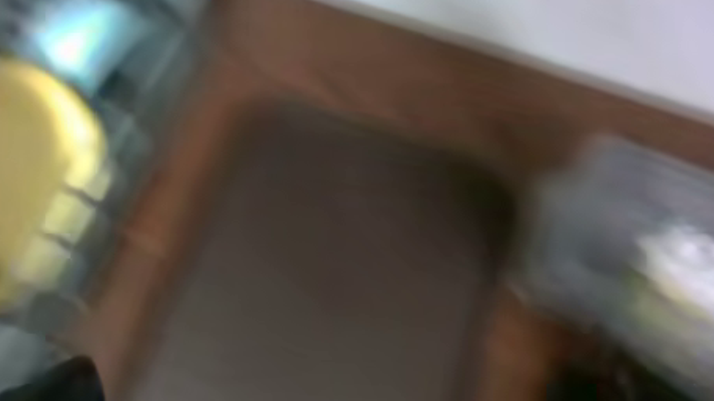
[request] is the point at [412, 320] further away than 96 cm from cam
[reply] No
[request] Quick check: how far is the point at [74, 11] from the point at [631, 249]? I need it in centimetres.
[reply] 57.6 cm
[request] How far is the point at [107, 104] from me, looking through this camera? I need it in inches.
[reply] 16.6 in
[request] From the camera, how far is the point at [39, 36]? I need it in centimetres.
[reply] 42.6 cm
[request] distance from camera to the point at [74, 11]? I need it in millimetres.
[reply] 436 mm
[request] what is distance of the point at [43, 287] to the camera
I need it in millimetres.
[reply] 387 mm
